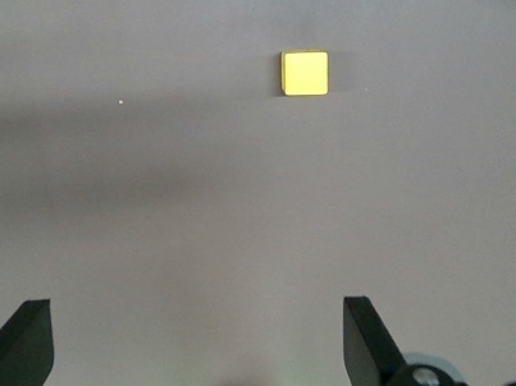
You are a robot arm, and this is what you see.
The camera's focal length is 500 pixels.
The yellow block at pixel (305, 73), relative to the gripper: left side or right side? right
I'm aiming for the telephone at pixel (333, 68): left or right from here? not in view
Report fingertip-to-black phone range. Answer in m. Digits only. not in this picture
